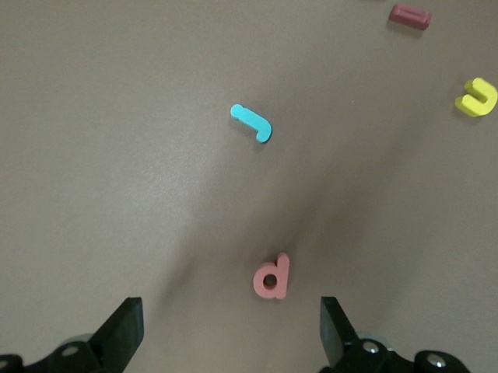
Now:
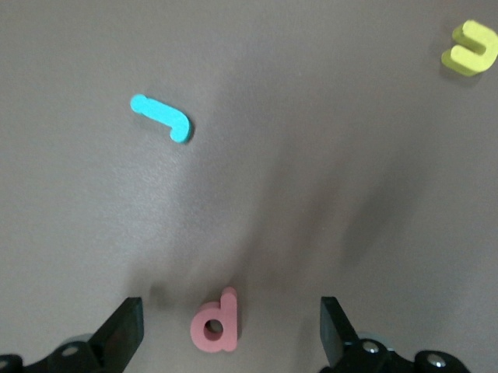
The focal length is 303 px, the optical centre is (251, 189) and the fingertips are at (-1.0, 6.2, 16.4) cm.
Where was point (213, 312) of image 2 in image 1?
[271, 269]
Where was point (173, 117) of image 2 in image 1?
[261, 123]
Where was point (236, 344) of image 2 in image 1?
[285, 294]
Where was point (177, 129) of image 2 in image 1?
[262, 132]
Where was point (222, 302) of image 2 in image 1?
[279, 262]
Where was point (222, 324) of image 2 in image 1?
[277, 278]
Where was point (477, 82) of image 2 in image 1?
[478, 122]
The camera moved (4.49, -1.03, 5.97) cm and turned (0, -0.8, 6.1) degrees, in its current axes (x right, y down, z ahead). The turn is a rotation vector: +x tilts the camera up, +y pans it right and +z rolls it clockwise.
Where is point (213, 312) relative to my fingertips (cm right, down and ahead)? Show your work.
In image 1: (271, 269)
Lens distortion: small
With the camera's turn undone = (271, 269) rotated by (0, 0.8, -6.1) degrees = (284, 266)
Shift in x = 284 - 213 = 71 px
Pixels from centre = 284 - 251 = 33 px
Depth = (focal length * move right - pixels from centre * move ahead) / shift = (303 * 4.49 - 33 * 5.97) / 71 = (1360.47 - 197.01) / 71 = 1163.46 / 71 = 16.4 cm
Right of the camera = (x - centre x) * depth / focal length = (213 - 251) * 16.4 / 303 = -2.1 cm
Down from the camera = (y - centre y) * depth / focal length = (312 - 189) * 16.4 / 303 = 6.7 cm
From the fingertips = (right, down, depth) - fingertips = (-2.1, 6.7, 16.4) - (-1.0, 6.2, 16.4) = (-1.1, 0.5, 0.0) cm
Would closing now pinch that exact spot? yes
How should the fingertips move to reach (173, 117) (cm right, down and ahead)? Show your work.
In image 1: (261, 123)
Lens distortion: small
With the camera's turn undone = (261, 123) rotated by (0, 0.8, -6.1) degrees = (258, 122)
Shift in x = 258 - 173 = 85 px
Pixels from centre = 258 - 251 = 7 px
Depth = (focal length * move right - pixels from centre * move ahead) / shift = (303 * 4.49 - 7 * 5.97) / 85 = (1360.47 - 41.79) / 85 = 1318.68 / 85 = 15.5 cm
Right of the camera = (x - centre x) * depth / focal length = (173 - 251) * 15.5 / 303 = -4.0 cm
Down from the camera = (y - centre y) * depth / focal length = (117 - 189) * 15.5 / 303 = -3.7 cm
From the fingertips = (right, down, depth) - fingertips = (-4.0, -3.7, 15.5) - (-1.0, 6.2, 16.4) = (-3.0, -9.9, -0.9) cm
Would closing now pinch that exact spot? no
